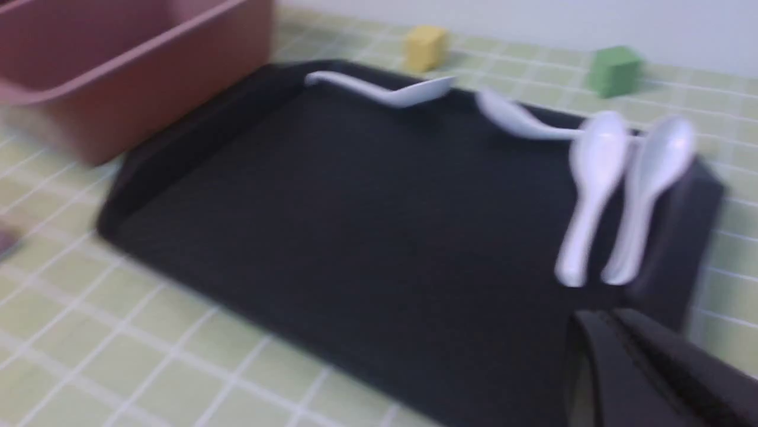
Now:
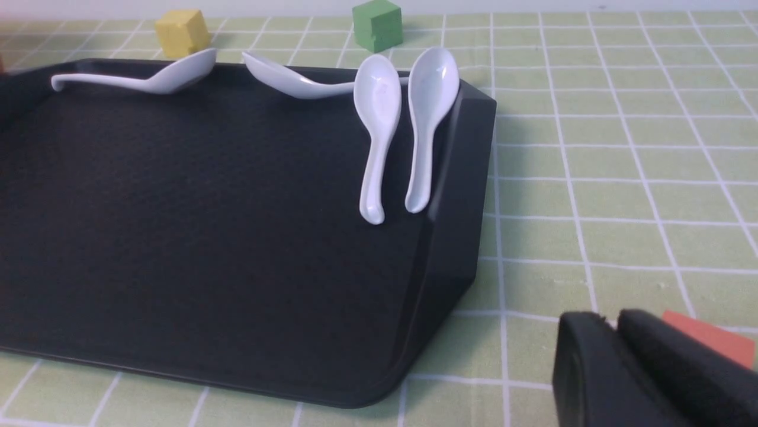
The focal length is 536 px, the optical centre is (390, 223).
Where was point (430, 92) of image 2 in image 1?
[656, 158]
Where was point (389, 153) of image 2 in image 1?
[601, 215]
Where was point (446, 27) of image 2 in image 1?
[684, 83]
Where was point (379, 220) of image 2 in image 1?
[575, 284]
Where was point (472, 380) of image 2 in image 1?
out of view
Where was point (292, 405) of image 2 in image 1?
out of view
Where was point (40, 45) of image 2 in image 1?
[301, 36]
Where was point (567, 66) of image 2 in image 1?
out of view
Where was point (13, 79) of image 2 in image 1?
[280, 72]
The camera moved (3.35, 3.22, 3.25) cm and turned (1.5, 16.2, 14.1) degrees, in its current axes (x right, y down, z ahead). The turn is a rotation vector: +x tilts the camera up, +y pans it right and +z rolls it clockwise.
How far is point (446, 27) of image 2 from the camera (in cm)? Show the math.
In image 1: (684, 83)
Lens distortion: small
Without the rotation = (684, 83) rotated by (-1.5, -16.2, -14.1) degrees = (474, 67)
Parallax in y = 67 − 27 = 40 px
Pixels from centre = 67 − 223 = -156 px
Depth = (focal length × move down − pixels from centre × move ahead) / parallax = (536 × 3.22 − (-156) × 3.25) / 40 = (1725.92 − (-507)) / 40 = 2232.92 / 40 = 55.8 cm
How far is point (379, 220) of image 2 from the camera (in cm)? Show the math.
In image 1: (575, 284)
Lens distortion: small
Without the rotation = (575, 284) rotated by (-1.5, -16.2, -14.1) degrees = (429, 268)
Parallax in x = 429 − 379 = 50 px
Pixels from centre = 429 − 390 = 39 px
Depth = (focal length × move right − pixels from centre × move ahead) / parallax = (536 × 3.35 − 39 × 3.25) / 50 = (1795.6 − 126.75) / 50 = 1668.85 / 50 = 33.4 cm
